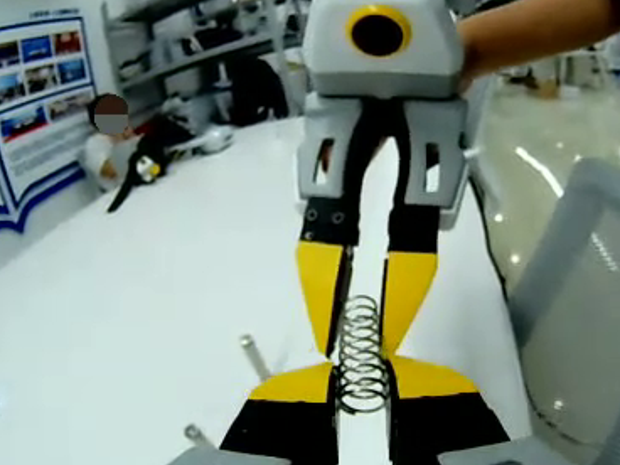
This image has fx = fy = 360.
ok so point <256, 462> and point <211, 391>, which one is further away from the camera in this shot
Point <211, 391>.
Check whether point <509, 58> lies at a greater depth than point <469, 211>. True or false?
False.
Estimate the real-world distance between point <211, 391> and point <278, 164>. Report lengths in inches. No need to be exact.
29 inches.
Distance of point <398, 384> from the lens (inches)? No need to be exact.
4 inches.
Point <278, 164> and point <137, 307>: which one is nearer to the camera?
Point <137, 307>.
